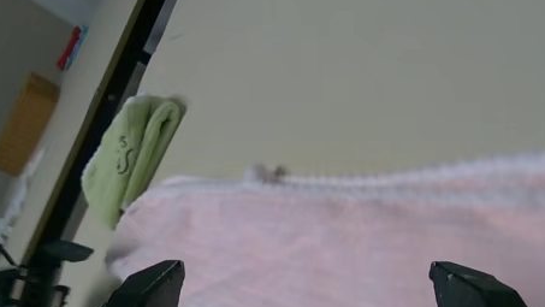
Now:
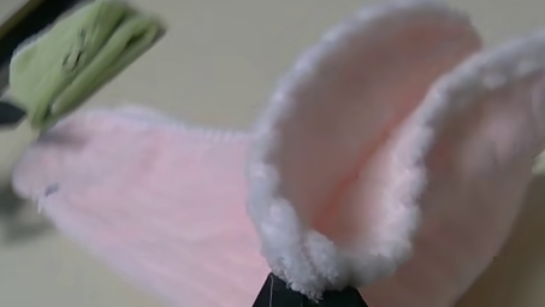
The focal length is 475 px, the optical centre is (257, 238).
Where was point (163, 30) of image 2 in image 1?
[184, 107]
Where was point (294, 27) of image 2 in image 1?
[279, 61]
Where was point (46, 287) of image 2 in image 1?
out of view
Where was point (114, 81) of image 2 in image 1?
[161, 165]
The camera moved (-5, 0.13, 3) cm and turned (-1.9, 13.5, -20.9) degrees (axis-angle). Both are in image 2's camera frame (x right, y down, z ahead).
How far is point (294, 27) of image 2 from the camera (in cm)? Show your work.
Same point in image 1: (279, 61)
Lens distortion: small
Corrected for the turn = (279, 61) rotated by (1.9, -13.5, 20.9) degrees = (234, 42)
Parallax in x = 234 - 294 = -60 px
Pixels from centre = 234 - 257 = -23 px
Depth = (focal length * move right - pixels from centre * move ahead) / parallax = (475 * (-5) - (-23) * 3) / (-60) = (-2375 - (-69)) / (-60) = -2306 / (-60) = 38.4 cm
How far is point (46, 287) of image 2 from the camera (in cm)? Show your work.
Same point in image 1: out of view, so can't triangulate
Estimated depth ≈ 32.7 cm
